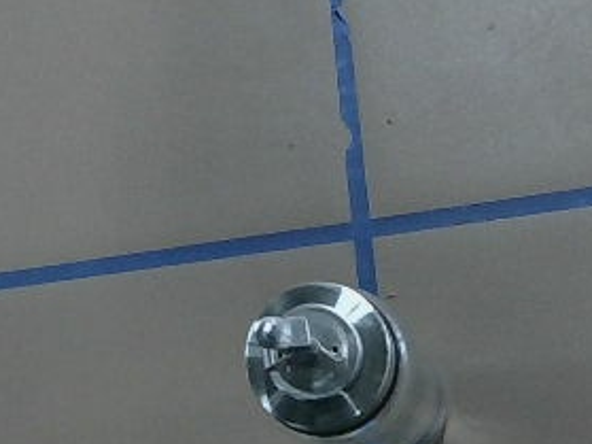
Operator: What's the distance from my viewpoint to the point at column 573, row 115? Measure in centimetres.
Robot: 50.9 cm
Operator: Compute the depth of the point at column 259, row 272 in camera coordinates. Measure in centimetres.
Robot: 52.1 cm
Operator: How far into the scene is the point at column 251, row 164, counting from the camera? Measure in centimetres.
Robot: 53.9 cm
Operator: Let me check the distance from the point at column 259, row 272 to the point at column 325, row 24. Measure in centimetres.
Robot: 14.6 cm
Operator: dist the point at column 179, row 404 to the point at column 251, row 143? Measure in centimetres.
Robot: 14.7 cm
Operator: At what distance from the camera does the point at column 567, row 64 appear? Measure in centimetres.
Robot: 51.6 cm
